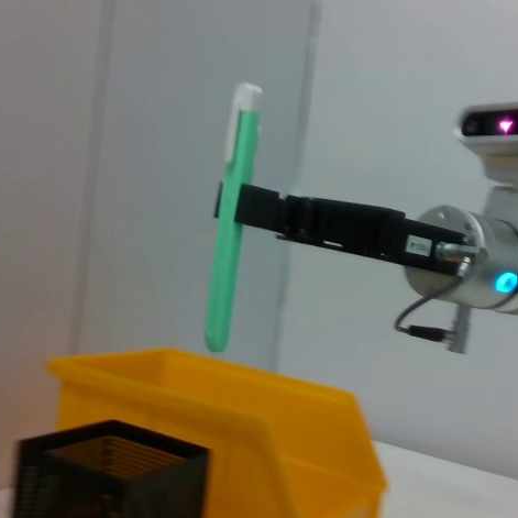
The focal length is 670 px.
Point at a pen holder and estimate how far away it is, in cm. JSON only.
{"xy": [112, 484], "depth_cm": 30.0}
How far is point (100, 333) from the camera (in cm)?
62.5
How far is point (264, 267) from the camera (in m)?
0.892
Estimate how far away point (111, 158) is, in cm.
61.0
